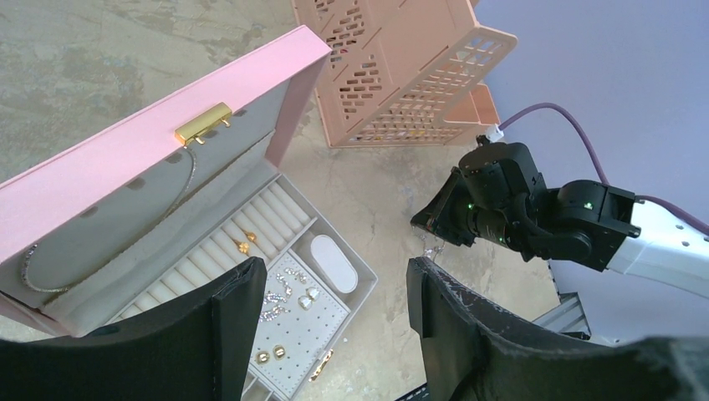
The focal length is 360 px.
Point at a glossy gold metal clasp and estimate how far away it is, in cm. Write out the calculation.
Pixel: (188, 134)
Edge pixels: (180, 142), (231, 111)
Apparent size = sqrt((231 - 180)^2 + (142 - 111)^2) = 60 px
Physical size ≈ 3.1 cm
Depth = focal length * physical size / apparent size = 360 * 3.1 / 60 = 18.6 cm
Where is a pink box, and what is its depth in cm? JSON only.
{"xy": [99, 192], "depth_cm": 15.4}
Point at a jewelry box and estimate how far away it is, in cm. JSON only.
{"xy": [165, 200], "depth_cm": 25.8}
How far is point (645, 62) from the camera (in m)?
0.64
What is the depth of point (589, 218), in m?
0.34
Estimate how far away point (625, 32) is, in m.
0.65
